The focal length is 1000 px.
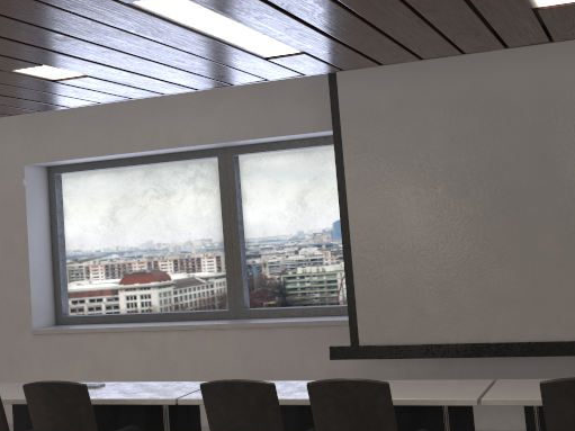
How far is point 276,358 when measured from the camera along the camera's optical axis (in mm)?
7779

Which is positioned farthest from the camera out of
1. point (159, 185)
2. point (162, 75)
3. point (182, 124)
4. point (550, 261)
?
point (159, 185)

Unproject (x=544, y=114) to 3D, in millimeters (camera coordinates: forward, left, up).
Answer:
(6506, -1628, 652)

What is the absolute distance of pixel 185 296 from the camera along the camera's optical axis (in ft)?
27.9

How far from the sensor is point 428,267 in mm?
6757

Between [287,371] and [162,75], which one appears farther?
[287,371]

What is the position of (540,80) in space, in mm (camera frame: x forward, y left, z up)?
(6513, -1614, 870)

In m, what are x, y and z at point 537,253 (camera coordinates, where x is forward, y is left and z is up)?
(6.53, -1.57, -0.23)

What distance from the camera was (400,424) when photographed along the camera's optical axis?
5.40 m

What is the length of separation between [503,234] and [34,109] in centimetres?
310

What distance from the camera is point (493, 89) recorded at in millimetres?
6605

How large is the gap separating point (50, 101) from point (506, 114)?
2.93 meters

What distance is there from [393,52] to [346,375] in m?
3.23

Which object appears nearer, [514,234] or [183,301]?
[514,234]

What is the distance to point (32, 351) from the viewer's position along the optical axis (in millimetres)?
8491

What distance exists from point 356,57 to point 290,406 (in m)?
1.94

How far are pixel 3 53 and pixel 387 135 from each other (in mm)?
3210

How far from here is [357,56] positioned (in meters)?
5.11

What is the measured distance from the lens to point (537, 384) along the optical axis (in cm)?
503

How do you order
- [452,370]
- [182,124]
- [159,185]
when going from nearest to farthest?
[452,370]
[182,124]
[159,185]

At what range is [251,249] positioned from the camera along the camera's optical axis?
8.29m

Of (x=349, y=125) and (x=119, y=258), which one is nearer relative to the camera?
(x=349, y=125)

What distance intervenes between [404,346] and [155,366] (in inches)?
89.8
